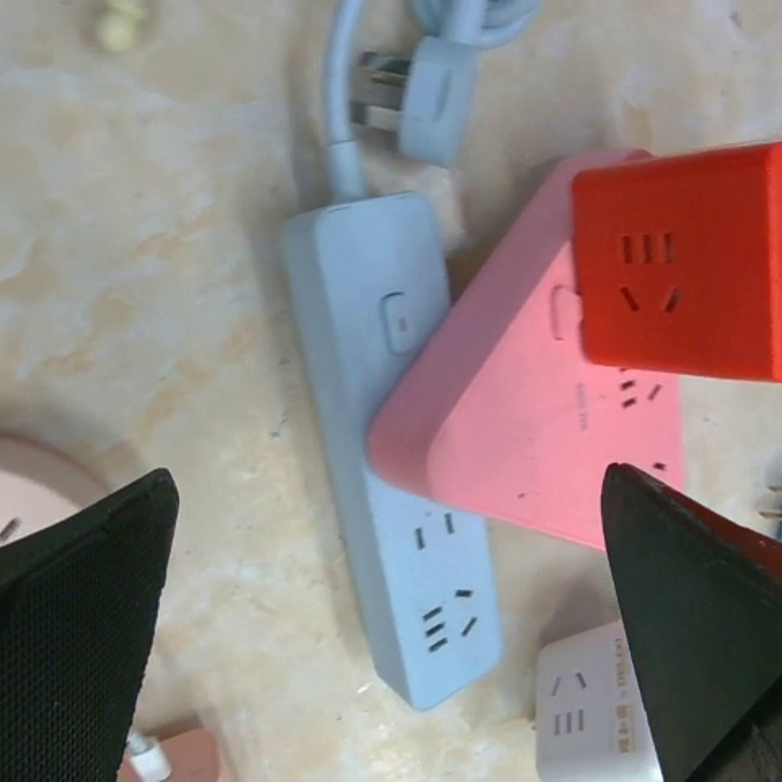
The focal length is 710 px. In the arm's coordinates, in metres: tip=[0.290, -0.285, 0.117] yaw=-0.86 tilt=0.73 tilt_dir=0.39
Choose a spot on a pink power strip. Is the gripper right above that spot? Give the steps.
Pink power strip: at (504, 427)
Where the gripper would land: (326, 408)
Gap right in the picture: about 0.048 m
Gap up in the picture: about -0.001 m
Picture right, in the arm's axes = (cos(yaw), sin(yaw)) = (cos(-0.86), sin(-0.86)) = (0.652, -0.758)
Picture up, in the arm's axes = (-sin(yaw), cos(yaw)) = (0.758, 0.652)
Move = gap right * picture right + gap up * picture up = 0.048 * (0.652, -0.758) + (-0.001) * (0.758, 0.652) = (0.031, -0.037) m
Target = tip + move = (0.290, -0.285) + (0.031, -0.037) = (0.321, -0.322) m
Length of the move = sqrt(0.031^2 + (-0.037)^2) = 0.048 m
Lined up (within 0.02 m)? 0.048 >= 0.02, so no
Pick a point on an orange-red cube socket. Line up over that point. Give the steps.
Orange-red cube socket: at (719, 232)
Where the gripper would land: (326, 408)
Gap right in the picture: about 0.087 m
Gap up in the picture: about 0.054 m
Picture right, in the arm's axes = (cos(yaw), sin(yaw)) = (cos(-0.86), sin(-0.86)) = (0.652, -0.758)
Picture up, in the arm's axes = (-sin(yaw), cos(yaw)) = (0.758, 0.652)
Move = gap right * picture right + gap up * picture up = 0.087 * (0.652, -0.758) + 0.054 * (0.758, 0.652) = (0.098, -0.031) m
Target = tip + move = (0.290, -0.285) + (0.098, -0.031) = (0.388, -0.316) m
Length of the move = sqrt(0.098^2 + (-0.031)^2) = 0.103 m
Lined up to begin with (within 0.02 m)? 0.103 >= 0.02, so no
